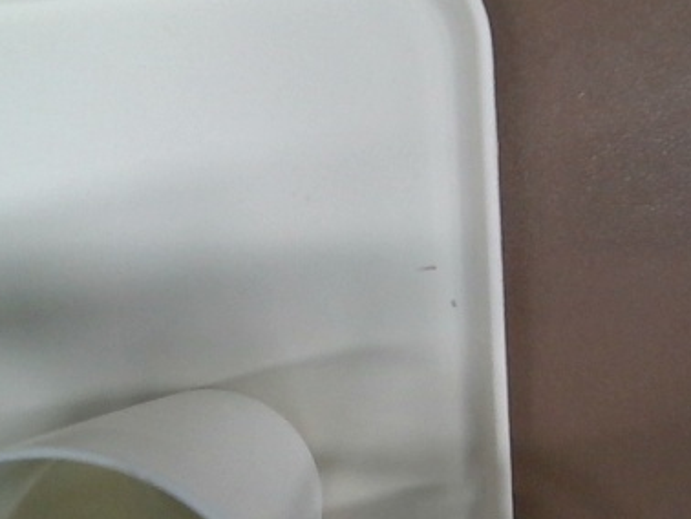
The camera's distance to the surface at (x=68, y=371) comes out to 194 millimetres.
A straight line from the surface at (x=187, y=364) to the surface at (x=233, y=247) would be 34 millimetres long.
Along the camera's viewing axis, the surface at (x=13, y=419) is 197 millimetres out.
A string stretched from the surface at (x=393, y=348) to the surface at (x=13, y=419) would measure 107 millimetres.
The scene depth at the surface at (x=393, y=348) is 183 millimetres.
The photo places the surface at (x=688, y=106) at a depth of 173 millimetres.
